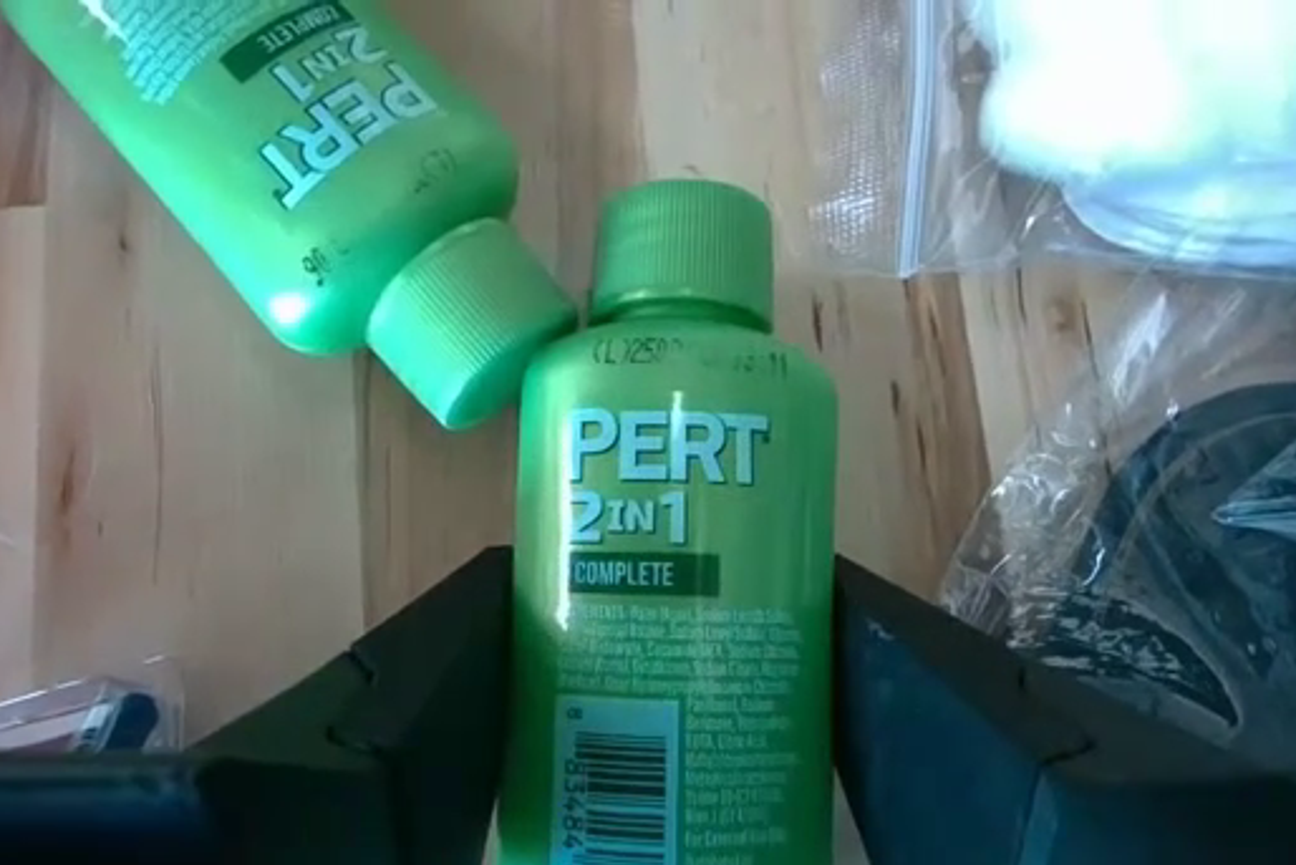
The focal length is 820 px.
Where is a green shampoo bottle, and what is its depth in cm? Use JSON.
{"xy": [664, 805], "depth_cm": 7.7}
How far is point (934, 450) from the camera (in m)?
0.10
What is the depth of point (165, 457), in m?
0.10
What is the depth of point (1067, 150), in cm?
10.4
